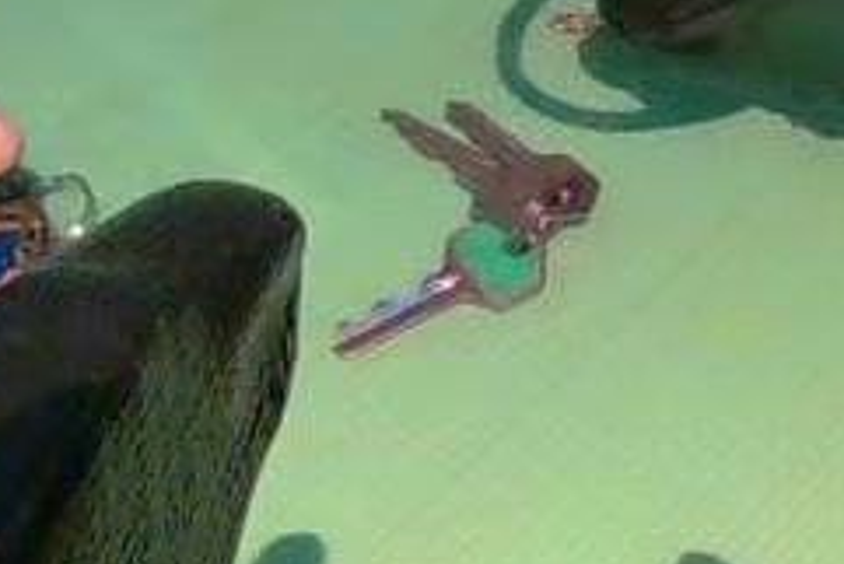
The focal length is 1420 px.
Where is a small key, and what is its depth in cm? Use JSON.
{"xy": [527, 190], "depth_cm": 32.4}
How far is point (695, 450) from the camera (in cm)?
30.0
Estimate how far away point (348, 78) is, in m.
0.341
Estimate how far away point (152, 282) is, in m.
0.080
